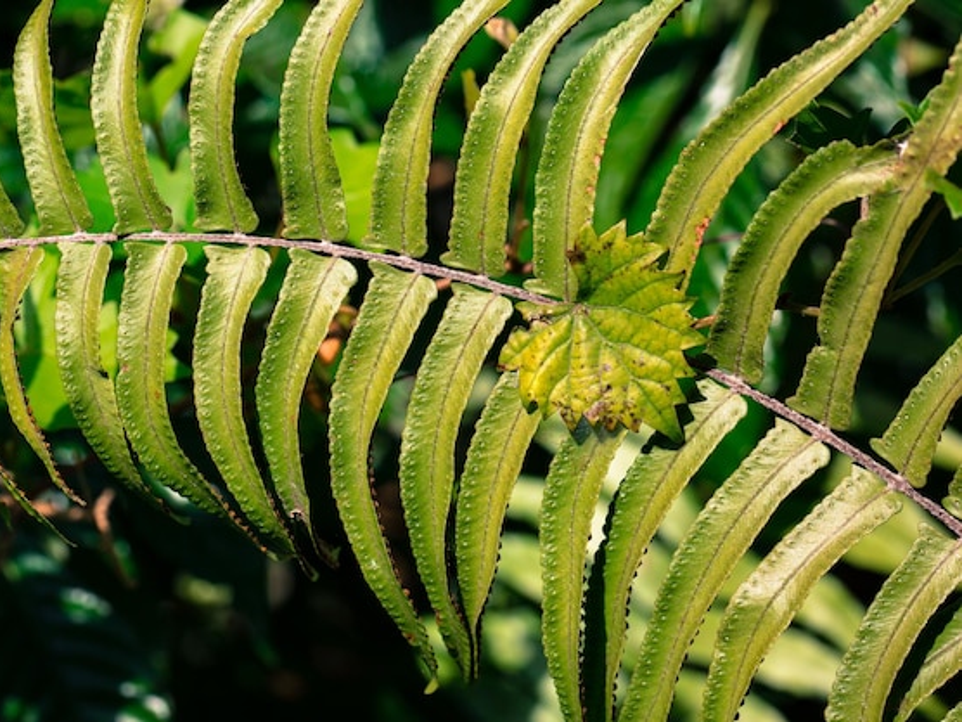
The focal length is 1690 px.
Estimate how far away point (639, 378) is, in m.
0.348
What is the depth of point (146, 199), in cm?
38.3
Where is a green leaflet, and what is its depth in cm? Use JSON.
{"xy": [357, 430], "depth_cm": 36.1}
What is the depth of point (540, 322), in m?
0.356
